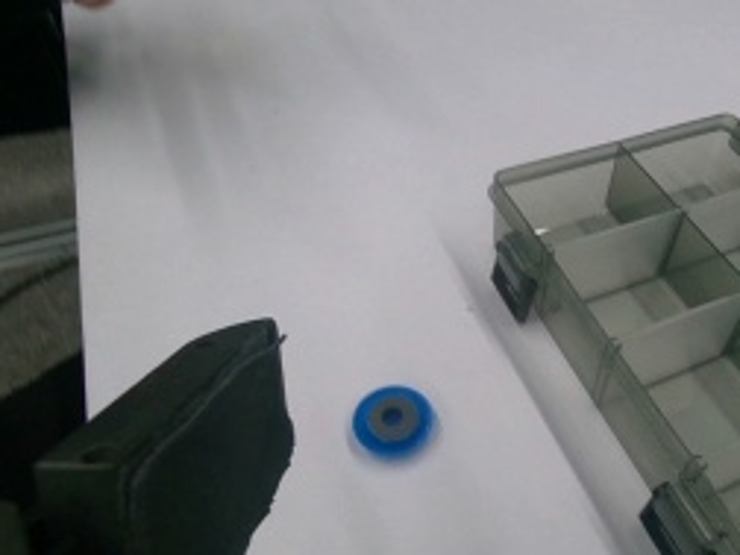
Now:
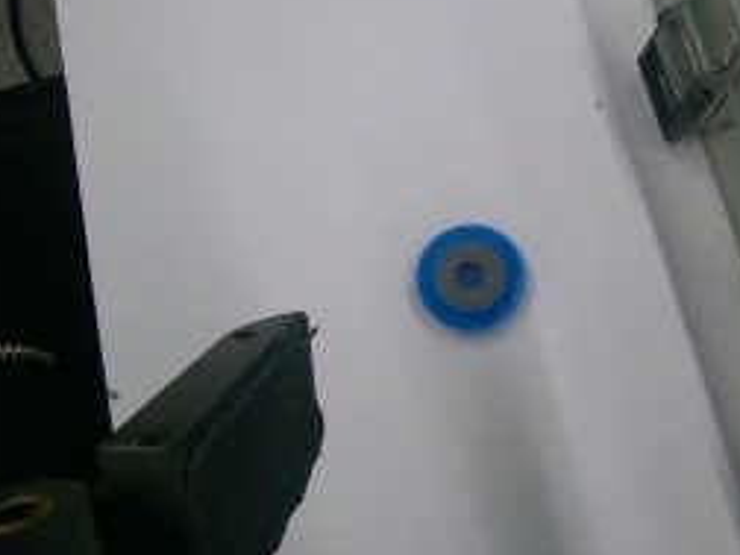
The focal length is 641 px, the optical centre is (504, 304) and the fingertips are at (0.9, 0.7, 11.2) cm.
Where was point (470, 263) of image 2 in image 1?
[392, 409]
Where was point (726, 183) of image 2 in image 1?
[565, 346]
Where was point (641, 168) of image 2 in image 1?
[505, 342]
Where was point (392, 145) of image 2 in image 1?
[327, 345]
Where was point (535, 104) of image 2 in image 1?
[426, 311]
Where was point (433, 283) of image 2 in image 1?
[365, 426]
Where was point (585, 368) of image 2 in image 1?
[486, 474]
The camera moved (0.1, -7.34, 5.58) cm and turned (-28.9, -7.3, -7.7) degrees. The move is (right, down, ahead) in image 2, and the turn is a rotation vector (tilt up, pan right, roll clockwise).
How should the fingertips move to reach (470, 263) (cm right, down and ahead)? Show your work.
Match in image 1: (392, 409)
Lens distortion: small
With the camera's turn undone = (392, 409) rotated by (28.9, 7.3, 7.7) degrees = (482, 66)
Shift in y = 66 − 263 = -197 px
Pixels from centre = 66 − 304 = -238 px
Depth = (focal length × move down − pixels from centre × move ahead) / shift = (641 × (-7.34) − (-238) × 5.58) / (-197) = (-4704.94 − (-1328.04)) / (-197) = -3376.9 / (-197) = 17.1 cm
Right of the camera = (x − centre x) × depth / focal length = (470 − 504) × 17.1 / 641 = -0.9 cm
Down from the camera = (y − centre y) × depth / focal length = (263 − 304) × 17.1 / 641 = -1.1 cm
Offset = (right, down, depth) − fingertips = (-0.9, -1.1, 17.1) − (0.9, 0.7, 11.2) = (-1.8, -1.8, 5.9) cm
Between the fingers? no
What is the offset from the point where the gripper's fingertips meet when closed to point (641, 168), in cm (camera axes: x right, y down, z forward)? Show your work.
Match in image 1: (505, 342)
Lens distortion: small
With the camera's turn undone = (505, 342) rotated by (28.9, 7.3, 7.7) degrees = (611, 3)
Shift in y = 3 − 168 = -165 px
Pixels from centre = 3 − 304 = -301 px
Depth = (focal length × move down − pixels from centre × move ahead) / shift = (641 × (-7.34) − (-301) × 5.58) / (-165) = (-4704.94 − (-1679.58)) / (-165) = -3025.36 / (-165) = 18.3 cm
Right of the camera = (x − centre x) × depth / focal length = (641 − 504) × 18.3 / 641 = 3.9 cm
Down from the camera = (y − centre y) × depth / focal length = (168 − 304) × 18.3 / 641 = -3.9 cm
Offset = (right, down, depth) − fingertips = (3.9, -3.9, 18.3) − (0.9, 0.7, 11.2) = (3.0, -4.6, 7.1) cm
Between the fingers? no
